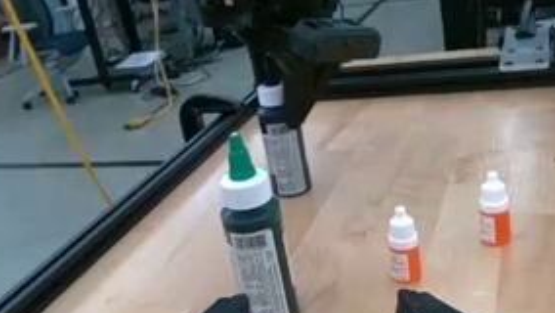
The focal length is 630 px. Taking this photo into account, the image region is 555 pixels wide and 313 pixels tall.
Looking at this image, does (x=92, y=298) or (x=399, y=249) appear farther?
(x=92, y=298)

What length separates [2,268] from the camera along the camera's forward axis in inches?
89.98

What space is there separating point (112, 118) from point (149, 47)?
0.89 m

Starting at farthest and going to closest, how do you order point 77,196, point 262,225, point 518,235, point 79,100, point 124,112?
point 79,100 → point 124,112 → point 77,196 → point 518,235 → point 262,225

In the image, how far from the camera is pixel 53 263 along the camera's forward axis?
0.47 metres

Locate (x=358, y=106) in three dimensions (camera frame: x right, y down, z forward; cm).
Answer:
(9.3, -5.7, 74.2)

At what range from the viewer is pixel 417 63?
80.1 cm

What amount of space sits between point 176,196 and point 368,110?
0.25m

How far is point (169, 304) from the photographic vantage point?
42.5 centimetres

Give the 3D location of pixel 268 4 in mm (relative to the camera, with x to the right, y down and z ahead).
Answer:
(-7, -108, 463)

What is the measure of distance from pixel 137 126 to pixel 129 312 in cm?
320.7

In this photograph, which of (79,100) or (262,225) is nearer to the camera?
(262,225)

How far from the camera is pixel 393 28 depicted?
3498 mm

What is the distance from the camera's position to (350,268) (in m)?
0.43

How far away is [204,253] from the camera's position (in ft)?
1.58

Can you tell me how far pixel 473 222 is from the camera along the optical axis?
0.46 m

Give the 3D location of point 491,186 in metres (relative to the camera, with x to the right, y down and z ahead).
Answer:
(0.143, 0.021, 0.427)

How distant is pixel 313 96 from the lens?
497 millimetres

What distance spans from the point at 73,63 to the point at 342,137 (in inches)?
168.55

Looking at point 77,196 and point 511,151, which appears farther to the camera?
point 77,196

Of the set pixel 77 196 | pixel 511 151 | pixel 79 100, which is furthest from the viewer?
pixel 79 100

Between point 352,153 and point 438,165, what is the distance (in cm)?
9.0

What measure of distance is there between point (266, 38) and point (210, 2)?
52mm
